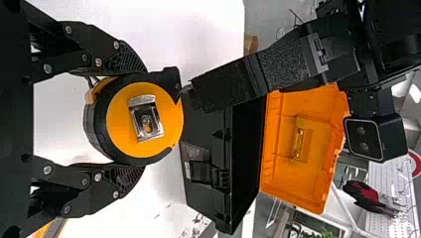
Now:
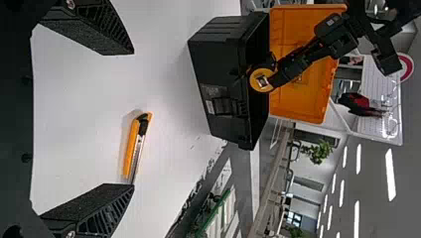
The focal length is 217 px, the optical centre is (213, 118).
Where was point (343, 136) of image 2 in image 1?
[347, 231]
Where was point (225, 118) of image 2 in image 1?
[203, 187]
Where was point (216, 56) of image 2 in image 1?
[201, 112]
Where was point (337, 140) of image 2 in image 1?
[341, 232]
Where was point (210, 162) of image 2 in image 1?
[194, 232]
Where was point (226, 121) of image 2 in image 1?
[204, 191]
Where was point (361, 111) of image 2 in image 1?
[370, 205]
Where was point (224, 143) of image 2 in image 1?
hidden
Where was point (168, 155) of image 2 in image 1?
[118, 223]
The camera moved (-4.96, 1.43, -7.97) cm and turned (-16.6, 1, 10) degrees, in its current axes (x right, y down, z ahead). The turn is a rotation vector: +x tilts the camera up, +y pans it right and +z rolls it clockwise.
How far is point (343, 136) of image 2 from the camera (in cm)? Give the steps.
In image 1: (347, 231)
Lens distortion: small
Without the rotation = (347, 231) rotated by (16.6, -1, -10) degrees = (342, 138)
Parallax in y = 138 - 136 = 2 px, too small to triangulate
Depth ≈ 978.2 cm
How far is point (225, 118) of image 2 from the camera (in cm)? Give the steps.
In image 1: (203, 187)
Lens distortion: small
Without the rotation = (203, 187) rotated by (16.6, -1, -10) degrees = (206, 123)
Parallax in x = 206 - 225 = -19 px
Pixels from centre = 206 - 213 = -7 px
Depth = (focal length × move right - pixels from centre × move ahead) / parallax = (217 × (-4.96) - (-7) × (-7.97)) / (-19) = (-1076.32 - 55.79) / (-19) = -1132.11 / (-19) = 59.6 cm
